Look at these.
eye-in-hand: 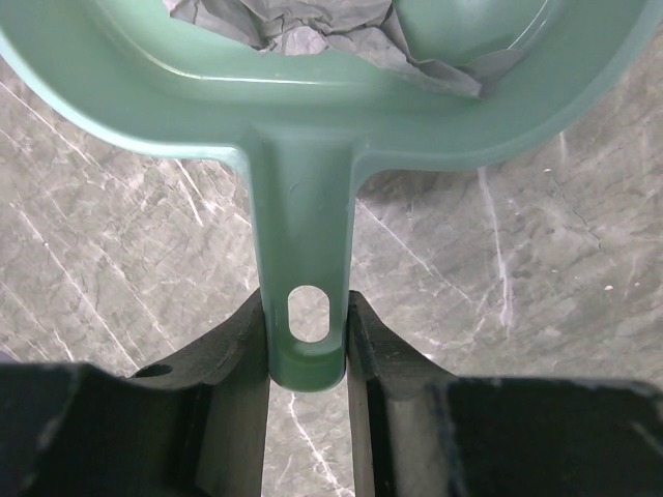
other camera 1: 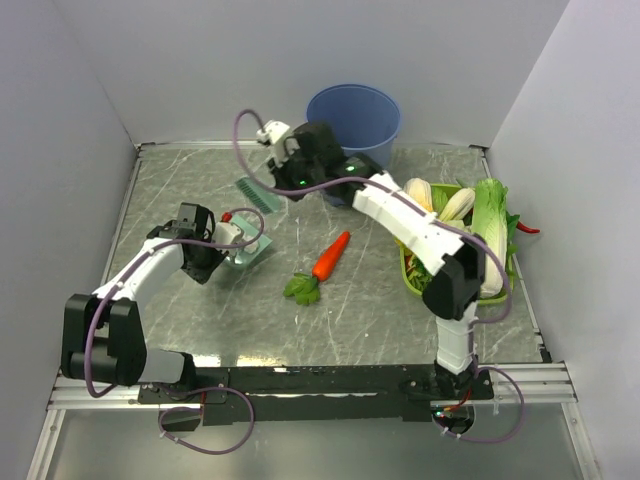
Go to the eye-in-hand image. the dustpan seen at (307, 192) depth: 10.0 cm
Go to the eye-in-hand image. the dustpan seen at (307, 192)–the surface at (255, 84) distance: 3.7 cm
